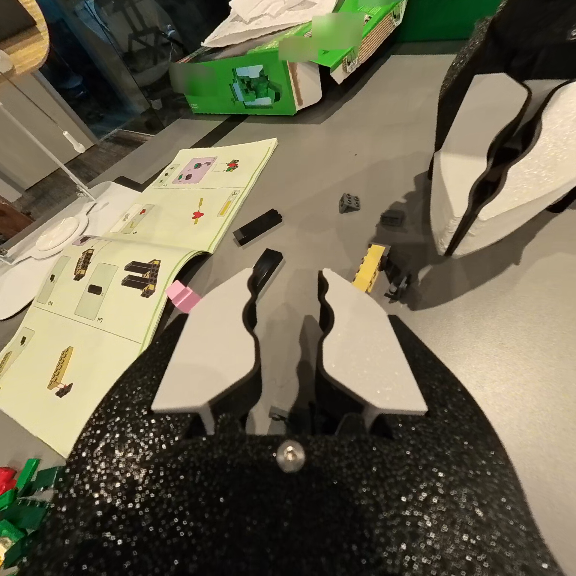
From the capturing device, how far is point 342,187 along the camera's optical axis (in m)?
0.250

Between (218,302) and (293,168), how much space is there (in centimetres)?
24.8

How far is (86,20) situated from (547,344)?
4260mm

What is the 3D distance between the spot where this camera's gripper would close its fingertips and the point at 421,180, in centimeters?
17.4

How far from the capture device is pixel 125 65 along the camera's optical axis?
8.627 ft

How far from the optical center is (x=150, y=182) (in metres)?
0.376

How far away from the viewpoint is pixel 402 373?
71 mm

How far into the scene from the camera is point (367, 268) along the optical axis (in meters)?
0.170

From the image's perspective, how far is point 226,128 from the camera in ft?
1.357

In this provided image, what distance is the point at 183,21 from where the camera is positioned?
2.322 feet

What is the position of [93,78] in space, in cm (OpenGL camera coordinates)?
(-228.7, 246.7, -284.1)

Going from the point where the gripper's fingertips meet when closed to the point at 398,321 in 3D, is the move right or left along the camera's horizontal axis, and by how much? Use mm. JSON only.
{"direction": "right", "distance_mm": 41}

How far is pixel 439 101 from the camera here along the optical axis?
0.440 ft

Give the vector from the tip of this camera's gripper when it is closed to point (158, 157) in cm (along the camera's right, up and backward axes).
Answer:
(-22.6, 22.0, -27.9)

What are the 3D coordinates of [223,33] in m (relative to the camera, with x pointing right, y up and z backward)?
(-0.100, 0.393, -0.374)

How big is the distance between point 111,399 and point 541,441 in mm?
177

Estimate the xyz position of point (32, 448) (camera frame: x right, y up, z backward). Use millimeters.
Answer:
(-192, -120, -181)

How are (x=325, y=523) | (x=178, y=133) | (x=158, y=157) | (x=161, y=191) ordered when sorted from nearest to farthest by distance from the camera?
(x=325, y=523) → (x=161, y=191) → (x=158, y=157) → (x=178, y=133)

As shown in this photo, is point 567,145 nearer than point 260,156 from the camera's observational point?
Yes

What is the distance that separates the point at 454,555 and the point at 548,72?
19.6 centimetres

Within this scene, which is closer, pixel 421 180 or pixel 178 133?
pixel 421 180

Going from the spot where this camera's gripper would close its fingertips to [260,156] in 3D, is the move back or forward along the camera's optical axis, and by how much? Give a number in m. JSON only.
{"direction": "forward", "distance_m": 0.179}

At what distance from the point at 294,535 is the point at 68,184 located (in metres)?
3.387

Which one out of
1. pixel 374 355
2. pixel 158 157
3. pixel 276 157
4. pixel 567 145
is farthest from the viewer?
pixel 158 157

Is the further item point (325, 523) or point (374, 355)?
point (374, 355)

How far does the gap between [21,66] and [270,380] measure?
0.404 m

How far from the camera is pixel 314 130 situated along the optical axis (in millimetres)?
329
